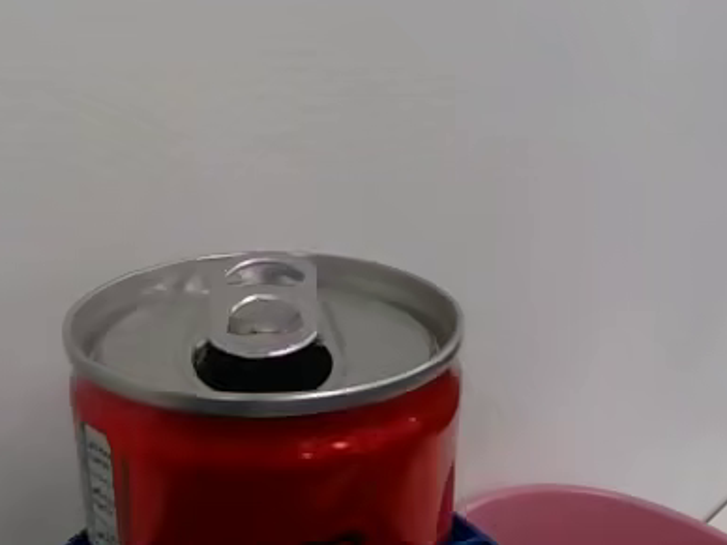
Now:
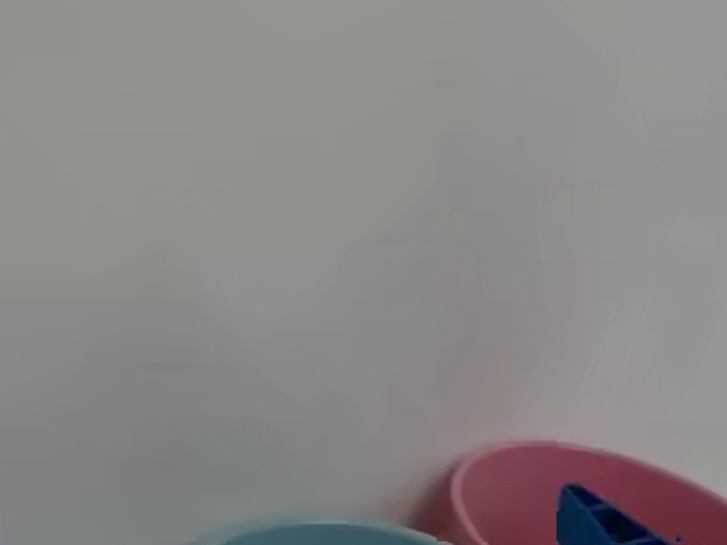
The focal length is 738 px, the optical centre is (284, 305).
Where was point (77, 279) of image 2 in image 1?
out of view
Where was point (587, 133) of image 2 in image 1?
[588, 94]
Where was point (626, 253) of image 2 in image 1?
[635, 240]
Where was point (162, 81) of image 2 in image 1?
out of view
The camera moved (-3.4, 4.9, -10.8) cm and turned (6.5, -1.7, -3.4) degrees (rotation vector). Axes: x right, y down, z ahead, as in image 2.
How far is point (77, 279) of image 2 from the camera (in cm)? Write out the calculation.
In image 1: out of view, so can't triangulate
Estimated depth ≈ 23.6 cm
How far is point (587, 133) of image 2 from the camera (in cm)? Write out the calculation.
In image 1: (588, 94)
Lens distortion: small
With the camera's turn undone = (588, 94) rotated by (-6.5, 1.7, 3.4) degrees = (616, 199)
Disparity in y = 199 − 133 = 66 px
Pixels from centre = 199 − 305 = -106 px
Depth = (focal length × move down − pixels from centre × move ahead) / disparity = (738 × 4.9 − (-106) × (-10.8)) / 66 = (3616.2 − 1144.8) / 66 = 2471.4 / 66 = 37.4 cm
